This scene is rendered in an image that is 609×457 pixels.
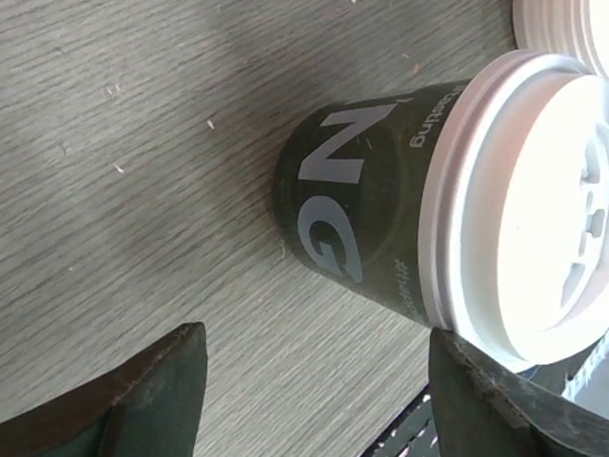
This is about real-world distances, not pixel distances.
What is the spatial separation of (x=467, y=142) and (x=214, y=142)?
92 mm

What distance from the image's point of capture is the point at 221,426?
21.7 centimetres

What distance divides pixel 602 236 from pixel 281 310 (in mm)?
118

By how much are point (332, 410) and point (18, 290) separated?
14.5 centimetres

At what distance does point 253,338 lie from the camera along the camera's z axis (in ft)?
0.724

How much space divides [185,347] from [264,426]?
119 mm

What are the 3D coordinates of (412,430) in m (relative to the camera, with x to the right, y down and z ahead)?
(0.057, 0.107, 0.297)

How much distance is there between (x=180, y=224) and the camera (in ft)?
0.637

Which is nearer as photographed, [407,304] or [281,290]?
[407,304]

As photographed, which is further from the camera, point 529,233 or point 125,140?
point 125,140

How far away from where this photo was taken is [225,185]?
203 mm

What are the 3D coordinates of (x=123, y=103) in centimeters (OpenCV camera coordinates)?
(-5.4, -3.7, 17.7)

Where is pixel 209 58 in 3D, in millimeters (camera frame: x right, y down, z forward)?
(-31, -55, 193)

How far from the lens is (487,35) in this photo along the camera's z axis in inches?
11.23

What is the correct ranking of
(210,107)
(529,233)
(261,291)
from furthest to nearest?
(261,291) → (210,107) → (529,233)

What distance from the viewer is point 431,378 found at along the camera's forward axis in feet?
0.450

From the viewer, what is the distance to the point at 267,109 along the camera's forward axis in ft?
0.687

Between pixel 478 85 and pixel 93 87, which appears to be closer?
pixel 478 85

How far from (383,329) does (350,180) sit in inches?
4.59

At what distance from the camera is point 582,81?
0.143m

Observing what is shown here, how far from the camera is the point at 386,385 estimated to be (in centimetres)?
27.6

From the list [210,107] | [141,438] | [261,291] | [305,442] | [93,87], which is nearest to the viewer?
[141,438]

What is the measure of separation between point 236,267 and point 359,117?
0.228 feet
